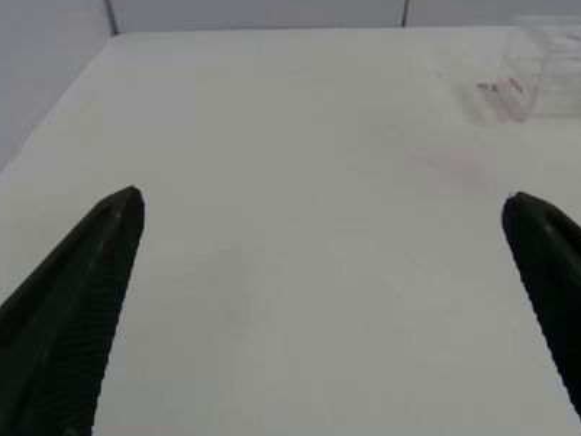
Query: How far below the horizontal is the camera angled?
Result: 43 degrees
